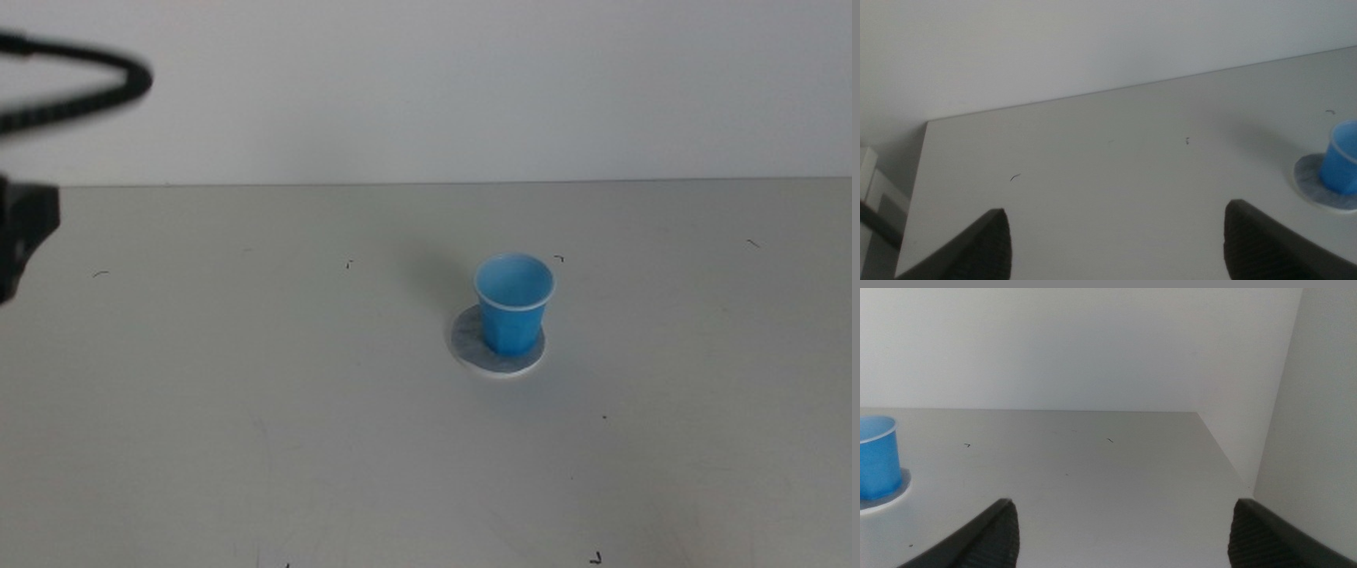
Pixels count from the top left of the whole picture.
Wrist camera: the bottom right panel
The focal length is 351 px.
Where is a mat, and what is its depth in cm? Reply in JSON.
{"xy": [895, 494], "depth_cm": 40.6}
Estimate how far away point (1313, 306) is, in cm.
56.2
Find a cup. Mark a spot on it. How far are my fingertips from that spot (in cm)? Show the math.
Where the fingertips would meet: at (1128, 521), depth ≈ 11.9 cm
Cup: at (876, 456), depth ≈ 38.1 cm
Forward = object depth − fingertip depth = 38.1 − 11.9 = 26.2 cm
Right of the fingertips ≈ -25.7 cm
Down from the fingertips ≈ 0.0 cm
Total distance = √(forward² + right² + down²) = √(26.2² + (-25.7)² + 0.0²) = 36.7 cm
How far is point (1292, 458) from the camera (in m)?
0.62
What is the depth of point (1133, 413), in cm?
65.1
